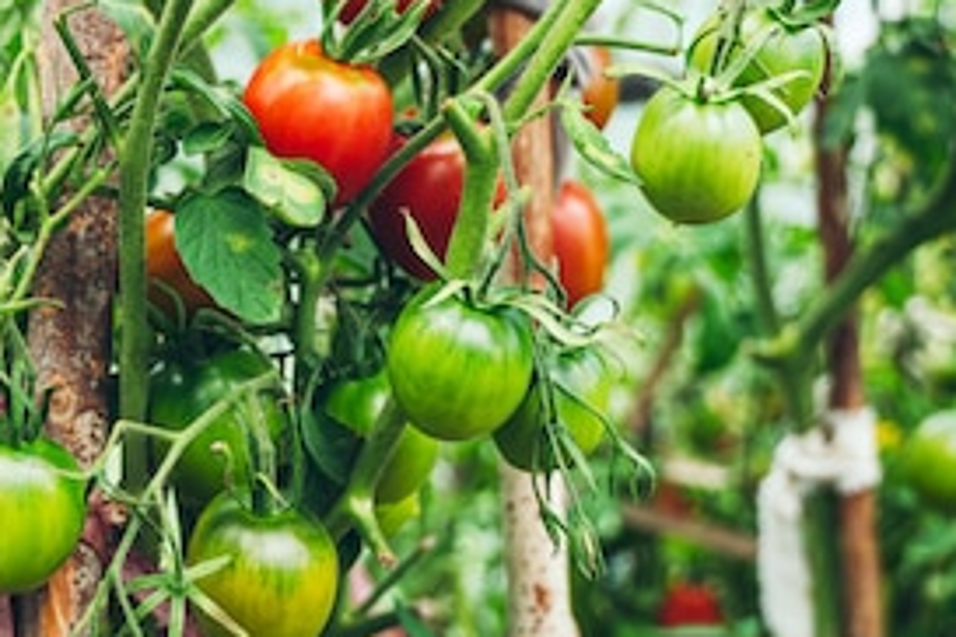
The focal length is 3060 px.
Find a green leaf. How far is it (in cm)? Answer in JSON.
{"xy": [232, 253], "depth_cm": 111.0}
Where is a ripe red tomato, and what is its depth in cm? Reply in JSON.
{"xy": [323, 113], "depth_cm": 114.2}
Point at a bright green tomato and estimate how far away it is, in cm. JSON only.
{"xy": [8, 512], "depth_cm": 107.9}
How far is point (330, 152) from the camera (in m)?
1.15
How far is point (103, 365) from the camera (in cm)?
116.8
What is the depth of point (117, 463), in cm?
114.6
